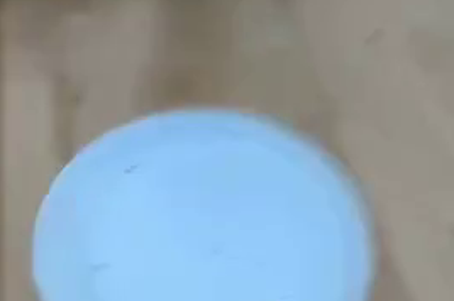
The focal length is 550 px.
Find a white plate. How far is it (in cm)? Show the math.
Position in the image: (202, 222)
Edge pixels: (40, 294), (356, 189)
Size in the image = sqrt((356 - 40)**2 + (294 - 189)**2) = 333 px
True size ~ 21.1 cm
Depth = focal length * true size / size in the image = 550 * 21.1 / 333 = 34.8 cm
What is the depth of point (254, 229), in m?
0.348
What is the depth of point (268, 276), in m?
0.330
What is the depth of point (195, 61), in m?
0.444
